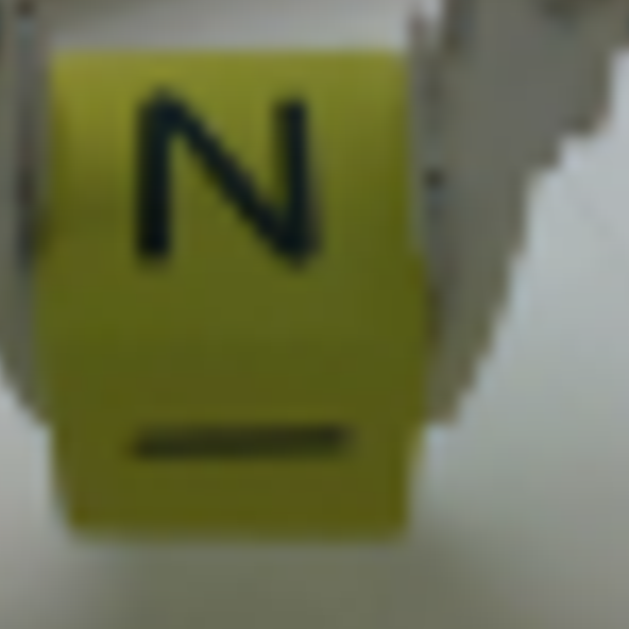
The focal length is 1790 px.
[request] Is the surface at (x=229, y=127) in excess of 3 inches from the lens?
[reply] Yes
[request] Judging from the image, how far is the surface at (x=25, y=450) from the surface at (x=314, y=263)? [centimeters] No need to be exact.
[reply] About 7 centimeters
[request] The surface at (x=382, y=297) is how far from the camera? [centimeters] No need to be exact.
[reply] About 17 centimeters
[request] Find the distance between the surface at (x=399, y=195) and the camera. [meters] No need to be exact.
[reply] About 0.18 meters
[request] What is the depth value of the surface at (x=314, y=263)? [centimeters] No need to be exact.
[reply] About 17 centimeters
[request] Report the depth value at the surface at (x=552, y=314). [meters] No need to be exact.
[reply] About 0.24 meters
